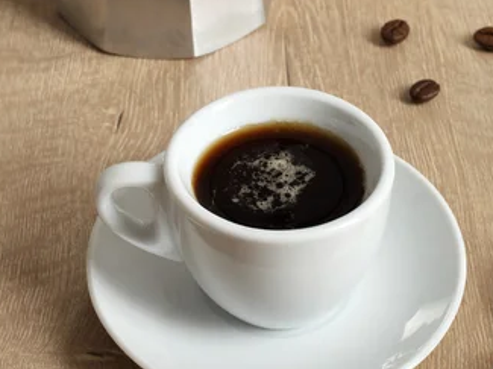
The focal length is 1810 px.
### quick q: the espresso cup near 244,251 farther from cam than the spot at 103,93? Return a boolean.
False

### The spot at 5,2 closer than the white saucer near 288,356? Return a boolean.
False

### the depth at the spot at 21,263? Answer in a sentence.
From the look of it, the spot at 21,263 is 61.5 cm from the camera.

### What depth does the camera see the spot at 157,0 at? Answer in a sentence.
The camera depth at the spot at 157,0 is 70.5 cm.

